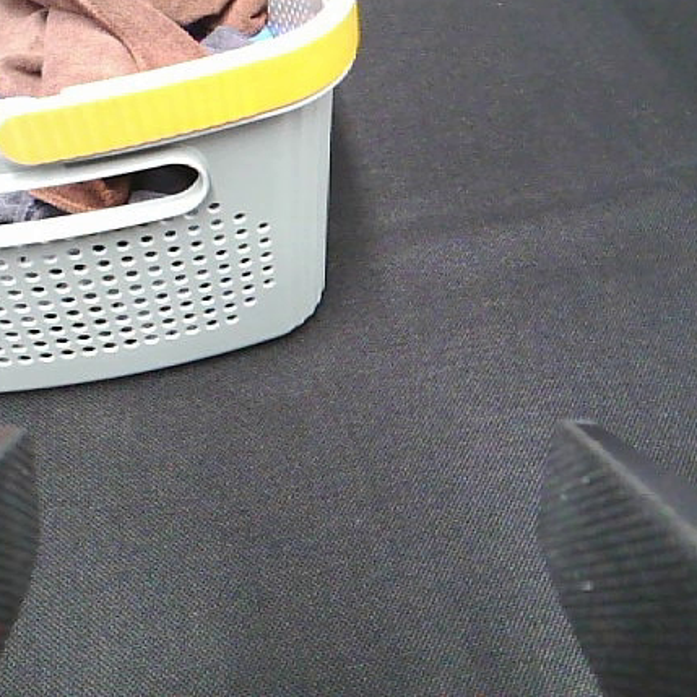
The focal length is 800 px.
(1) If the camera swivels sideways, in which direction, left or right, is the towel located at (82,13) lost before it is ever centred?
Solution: Right.
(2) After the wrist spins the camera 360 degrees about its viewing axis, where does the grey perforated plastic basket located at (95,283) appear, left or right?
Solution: Left.
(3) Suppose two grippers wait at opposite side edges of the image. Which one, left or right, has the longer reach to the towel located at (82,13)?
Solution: Right.
